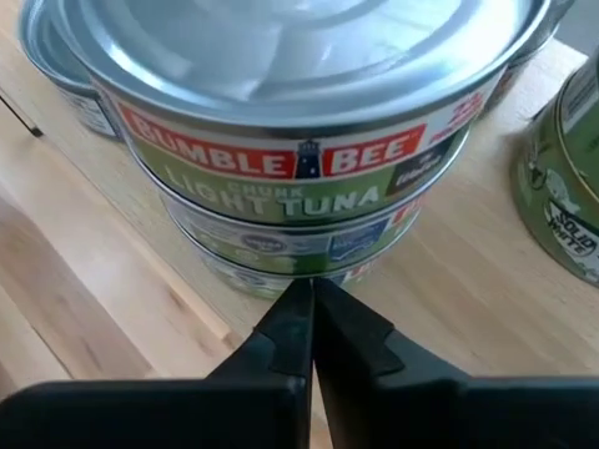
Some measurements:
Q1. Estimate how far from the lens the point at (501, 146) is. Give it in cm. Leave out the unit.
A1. 16.6

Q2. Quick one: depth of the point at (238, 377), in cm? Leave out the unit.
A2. 5.8

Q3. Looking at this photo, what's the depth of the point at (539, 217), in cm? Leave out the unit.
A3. 14.2

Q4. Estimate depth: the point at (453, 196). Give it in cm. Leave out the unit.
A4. 15.8

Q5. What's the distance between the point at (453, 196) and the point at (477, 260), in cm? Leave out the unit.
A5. 2.6

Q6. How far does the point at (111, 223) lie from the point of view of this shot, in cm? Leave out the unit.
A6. 31.0

